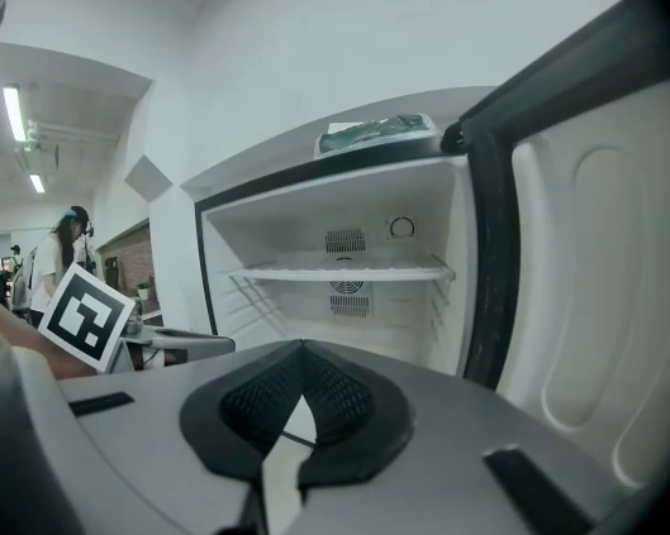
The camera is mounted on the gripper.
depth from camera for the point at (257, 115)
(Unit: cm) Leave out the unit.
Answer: 47.4
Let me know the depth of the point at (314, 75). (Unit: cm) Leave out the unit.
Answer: 39.2
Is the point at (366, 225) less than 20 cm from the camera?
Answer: No.
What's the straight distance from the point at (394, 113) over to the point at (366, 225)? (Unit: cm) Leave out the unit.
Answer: 33.4
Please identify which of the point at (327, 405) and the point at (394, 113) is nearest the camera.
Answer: point at (327, 405)
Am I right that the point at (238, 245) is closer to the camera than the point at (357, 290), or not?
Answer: Yes.
